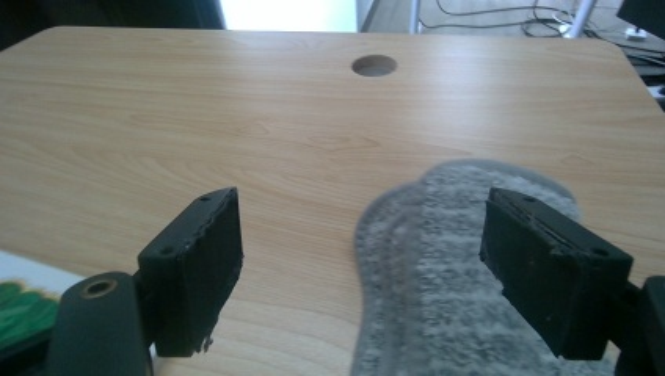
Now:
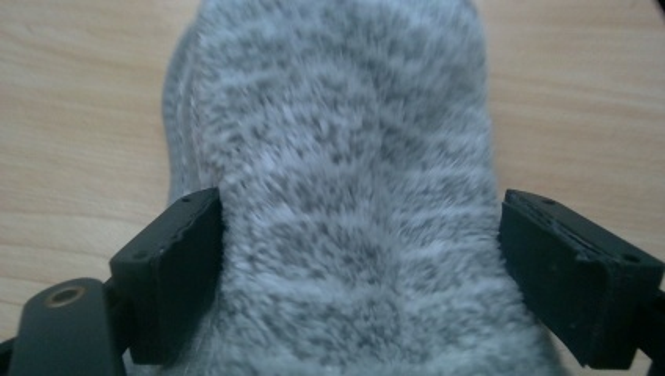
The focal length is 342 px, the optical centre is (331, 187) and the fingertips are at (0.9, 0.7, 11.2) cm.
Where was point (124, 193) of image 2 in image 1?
[327, 296]
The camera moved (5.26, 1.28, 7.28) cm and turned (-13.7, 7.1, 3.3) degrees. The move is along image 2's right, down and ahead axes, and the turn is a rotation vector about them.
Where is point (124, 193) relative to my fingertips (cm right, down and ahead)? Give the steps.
In image 1: (327, 296)
Lens distortion: small
Without the rotation = (327, 296) rotated by (13.7, -7.1, -3.3) degrees = (289, 212)
Disparity in x = 289 − 124 = 165 px
Pixels from centre = 289 − 331 = -42 px
Depth = (focal length × move right − pixels from centre × move ahead) ÷ disparity = (342 × 5.26 − (-42) × 7.28) ÷ 165 = (1798.92 − (-305.76)) ÷ 165 = 2104.68 ÷ 165 = 12.8 cm
Right of the camera = (x − centre x) × depth ÷ focal length = (124 − 331) × 12.8 ÷ 342 = -7.7 cm
Down from the camera = (y − centre y) × depth ÷ focal length = (193 − 187) × 12.8 ÷ 342 = 0.2 cm
Offset = (right, down, depth) − fingertips = (-7.7, 0.2, 12.8) − (0.9, 0.7, 11.2) = (-8.6, -0.5, 1.6) cm
Between the fingers? no
